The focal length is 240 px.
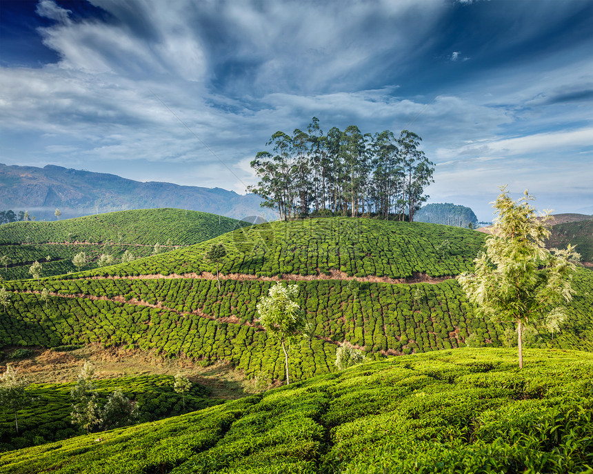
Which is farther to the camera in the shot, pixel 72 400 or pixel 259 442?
pixel 72 400

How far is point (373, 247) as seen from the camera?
6469cm

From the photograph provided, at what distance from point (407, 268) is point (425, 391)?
1918 inches

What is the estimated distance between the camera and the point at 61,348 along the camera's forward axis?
139ft

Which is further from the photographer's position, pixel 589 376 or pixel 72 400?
pixel 72 400

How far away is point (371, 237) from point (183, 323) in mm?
52196

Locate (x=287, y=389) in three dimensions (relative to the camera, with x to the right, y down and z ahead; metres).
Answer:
(-0.73, 12.98, 20.44)

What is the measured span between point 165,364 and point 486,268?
4721 centimetres

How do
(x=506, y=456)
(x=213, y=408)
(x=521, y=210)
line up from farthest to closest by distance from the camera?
1. (x=213, y=408)
2. (x=521, y=210)
3. (x=506, y=456)

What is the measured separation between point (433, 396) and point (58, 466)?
62.0ft

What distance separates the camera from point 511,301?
13.7m

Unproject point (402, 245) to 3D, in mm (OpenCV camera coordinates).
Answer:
(29560, 2311, 67000)

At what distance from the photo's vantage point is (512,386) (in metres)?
11.0

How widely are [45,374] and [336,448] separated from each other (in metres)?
50.9

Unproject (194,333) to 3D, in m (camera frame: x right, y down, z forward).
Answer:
(-19.61, 18.49, 45.94)

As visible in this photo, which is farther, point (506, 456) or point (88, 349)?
point (88, 349)

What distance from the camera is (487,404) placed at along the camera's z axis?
29.9 feet

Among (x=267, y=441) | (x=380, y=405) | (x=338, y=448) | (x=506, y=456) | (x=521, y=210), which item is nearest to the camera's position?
(x=506, y=456)

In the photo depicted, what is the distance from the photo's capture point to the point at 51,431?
22.0 m

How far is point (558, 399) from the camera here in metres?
7.07

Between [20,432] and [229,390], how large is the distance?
2044 centimetres

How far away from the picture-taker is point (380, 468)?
5578 mm

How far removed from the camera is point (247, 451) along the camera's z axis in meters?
9.42
